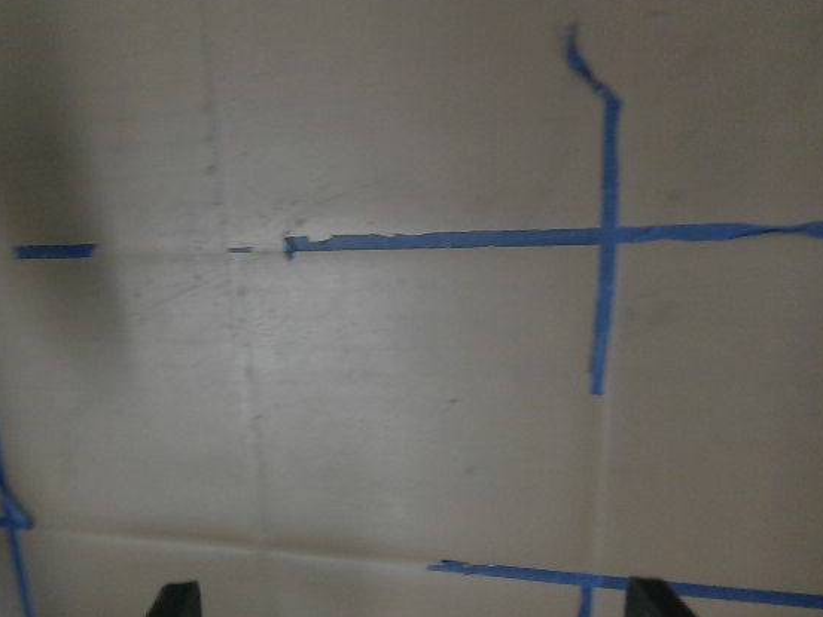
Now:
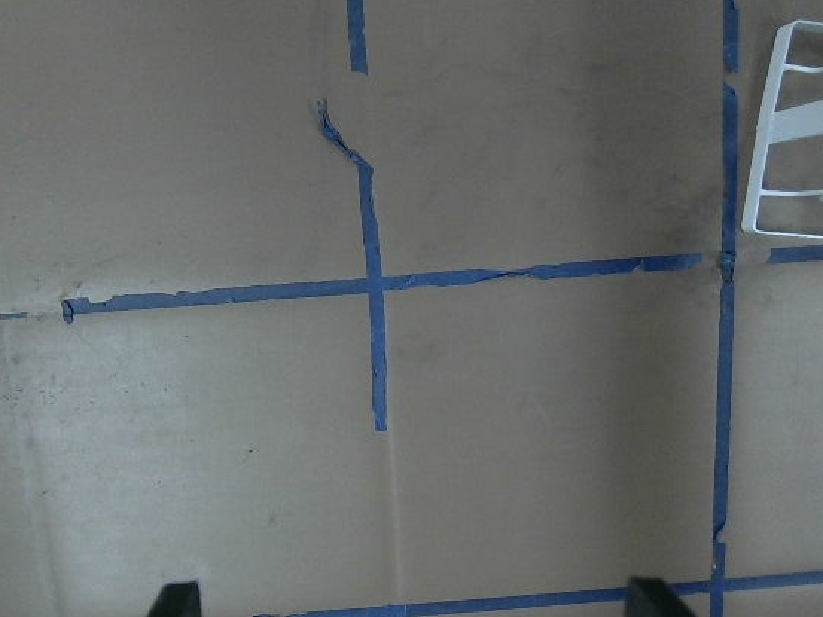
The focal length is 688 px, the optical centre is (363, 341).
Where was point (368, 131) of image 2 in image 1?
[619, 61]
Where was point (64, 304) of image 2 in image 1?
[286, 241]
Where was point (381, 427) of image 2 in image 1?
[598, 391]
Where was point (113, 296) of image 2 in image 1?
[333, 236]
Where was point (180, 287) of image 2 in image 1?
[398, 229]
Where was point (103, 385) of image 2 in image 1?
[317, 322]
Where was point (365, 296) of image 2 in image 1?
[596, 248]
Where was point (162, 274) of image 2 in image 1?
[381, 215]
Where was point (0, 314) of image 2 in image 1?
[229, 248]
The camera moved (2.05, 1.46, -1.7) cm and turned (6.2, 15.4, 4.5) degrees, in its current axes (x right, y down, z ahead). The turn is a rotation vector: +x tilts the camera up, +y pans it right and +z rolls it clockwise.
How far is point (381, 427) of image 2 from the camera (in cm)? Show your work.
In image 1: (598, 391)
Lens distortion: small
With the camera's turn undone = (598, 391) rotated by (-6.2, -15.4, -4.5) degrees = (412, 452)
Shift in x = 412 - 381 = 31 px
Pixels from centre = 412 - 363 = 49 px
Depth = (focal length * move right - pixels from centre * move ahead) / shift = (688 * 2.05 - 49 * (-1.7)) / 31 = (1410.4 - (-83.3)) / 31 = 1493.7 / 31 = 48.2 cm
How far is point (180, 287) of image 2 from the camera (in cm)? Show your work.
In image 1: (398, 229)
Lens distortion: small
With the camera's turn undone = (398, 229) rotated by (-6.2, -15.4, -4.5) degrees = (205, 308)
Shift in x = 205 - 180 = 25 px
Pixels from centre = 205 - 363 = -158 px
Depth = (focal length * move right - pixels from centre * move ahead) / shift = (688 * 2.05 - (-158) * (-1.7)) / 25 = (1410.4 - 268.6) / 25 = 1141.8 / 25 = 45.7 cm
